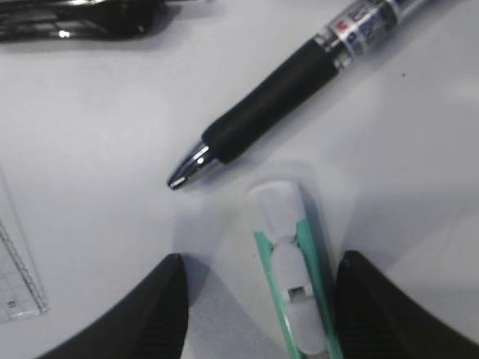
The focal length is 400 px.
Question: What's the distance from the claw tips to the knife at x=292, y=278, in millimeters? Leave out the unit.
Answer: 14

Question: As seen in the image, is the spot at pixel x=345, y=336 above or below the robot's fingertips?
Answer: Below

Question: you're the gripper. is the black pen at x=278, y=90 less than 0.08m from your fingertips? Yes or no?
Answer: Yes

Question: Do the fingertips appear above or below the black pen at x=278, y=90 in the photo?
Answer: Below

